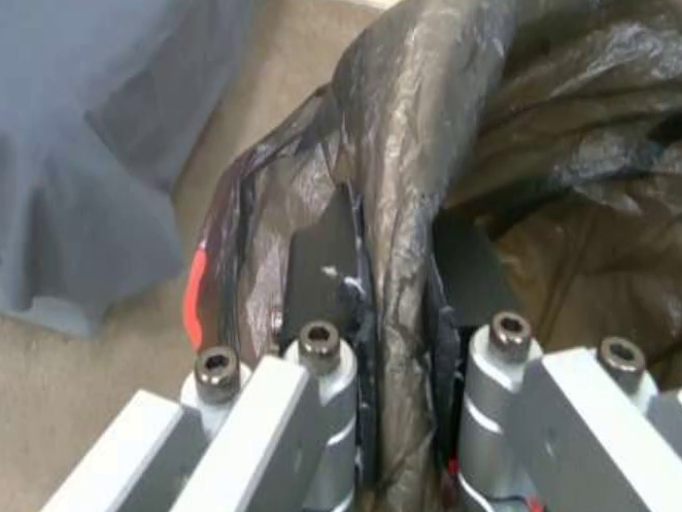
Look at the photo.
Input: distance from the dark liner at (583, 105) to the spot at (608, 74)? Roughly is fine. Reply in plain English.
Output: They're about 1 centimeter apart.
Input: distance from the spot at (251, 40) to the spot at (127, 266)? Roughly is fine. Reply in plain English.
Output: They're about 60 centimeters apart.
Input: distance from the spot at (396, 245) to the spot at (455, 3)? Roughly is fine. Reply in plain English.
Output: They're about 5 centimeters apart.
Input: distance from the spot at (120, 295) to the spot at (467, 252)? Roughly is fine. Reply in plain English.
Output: They're about 46 centimeters apart.
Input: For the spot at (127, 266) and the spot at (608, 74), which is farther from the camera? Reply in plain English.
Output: The spot at (127, 266) is deeper.
